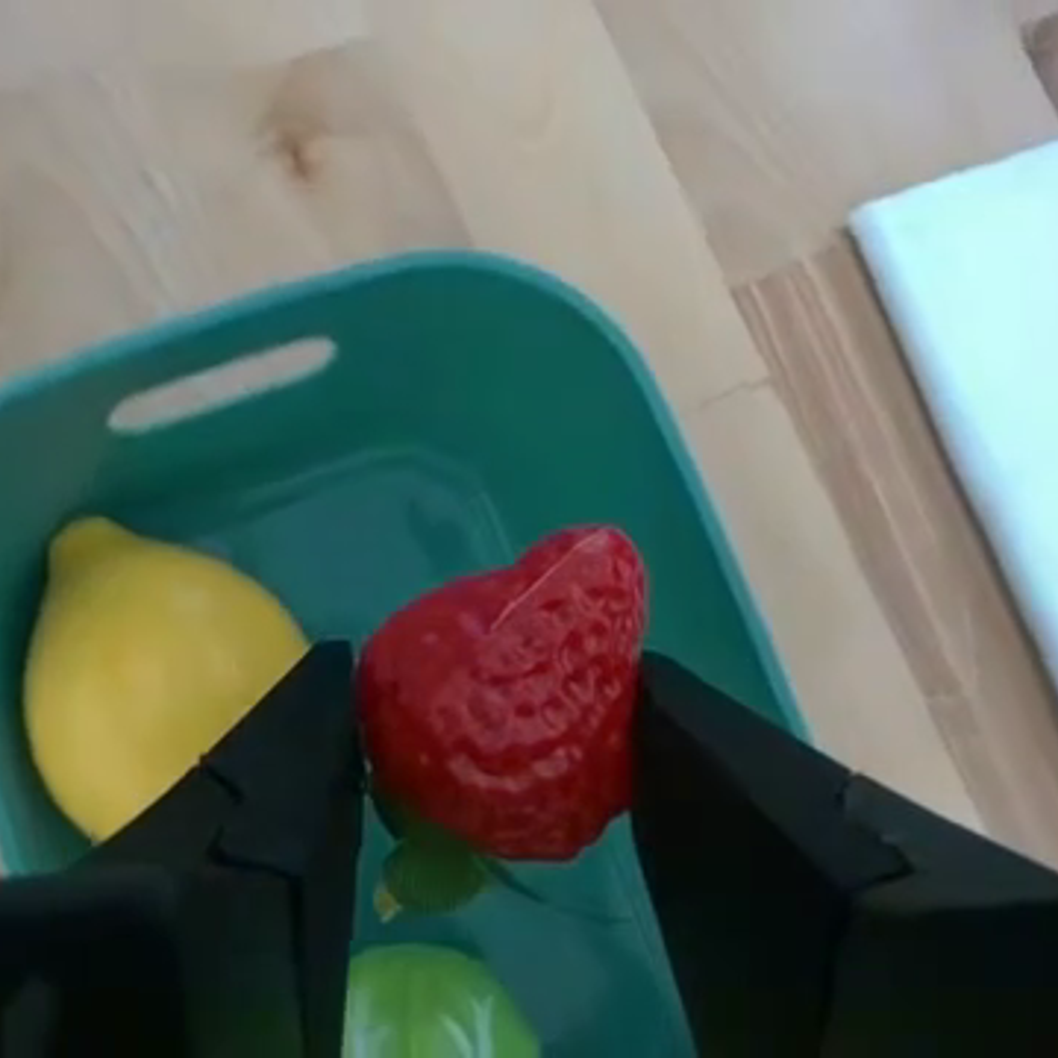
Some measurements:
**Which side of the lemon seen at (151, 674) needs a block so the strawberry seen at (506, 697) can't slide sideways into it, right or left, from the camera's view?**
Right

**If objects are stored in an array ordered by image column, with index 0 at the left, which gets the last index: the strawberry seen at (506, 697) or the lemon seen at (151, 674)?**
The strawberry

